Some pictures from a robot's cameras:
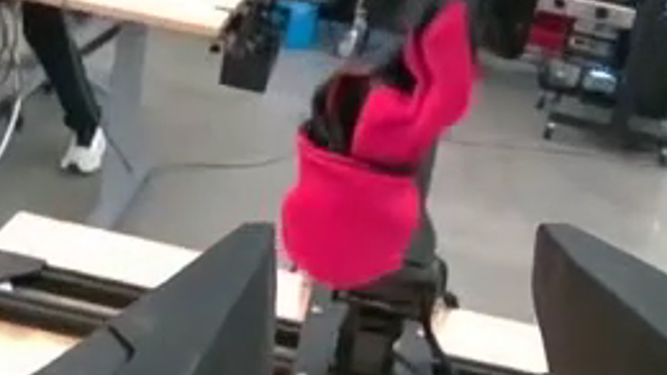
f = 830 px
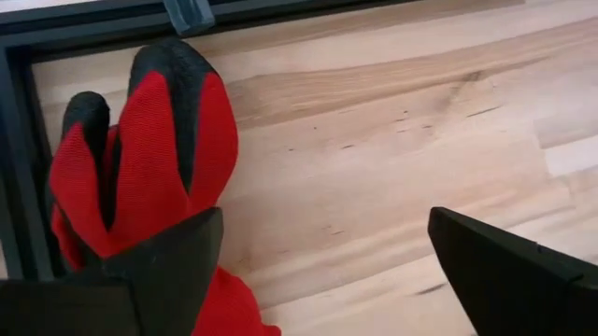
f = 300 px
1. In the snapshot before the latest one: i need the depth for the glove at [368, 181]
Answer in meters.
0.4 m
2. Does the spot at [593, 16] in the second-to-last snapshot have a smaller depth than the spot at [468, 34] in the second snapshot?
Nope
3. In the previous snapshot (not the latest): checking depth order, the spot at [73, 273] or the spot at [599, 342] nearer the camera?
The spot at [599, 342]
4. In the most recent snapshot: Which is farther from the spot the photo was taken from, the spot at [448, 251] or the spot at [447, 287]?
The spot at [447, 287]
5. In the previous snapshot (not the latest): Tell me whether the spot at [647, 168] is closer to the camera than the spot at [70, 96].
Nope
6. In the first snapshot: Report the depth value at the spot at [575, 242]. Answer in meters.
0.1 m
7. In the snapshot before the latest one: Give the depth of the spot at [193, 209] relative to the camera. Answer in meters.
2.7 m
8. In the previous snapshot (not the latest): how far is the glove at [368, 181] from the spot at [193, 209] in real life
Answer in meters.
2.4 m
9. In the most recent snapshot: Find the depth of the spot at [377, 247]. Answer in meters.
0.2 m
